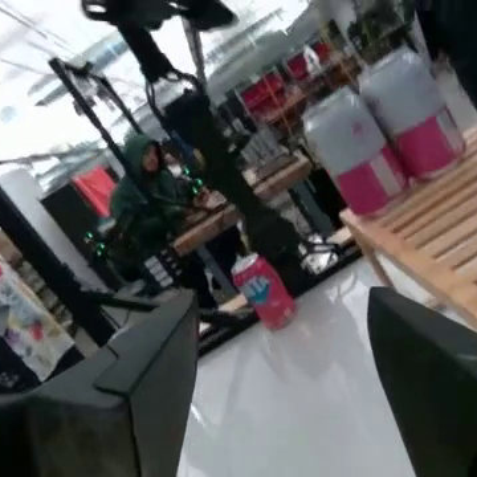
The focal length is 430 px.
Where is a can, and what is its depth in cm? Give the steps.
Pixel: (259, 282)
Edges: (241, 258), (288, 323)
Apparent size = √((288 - 241)² + (323 - 258)²) = 80 px
Actual size ≈ 13.8 cm
Depth = focal length · actual size / apparent size = 430 · 13.8 / 80 = 74.2 cm
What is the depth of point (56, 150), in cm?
457.7
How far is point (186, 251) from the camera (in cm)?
226.4
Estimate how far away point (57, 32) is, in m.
4.346
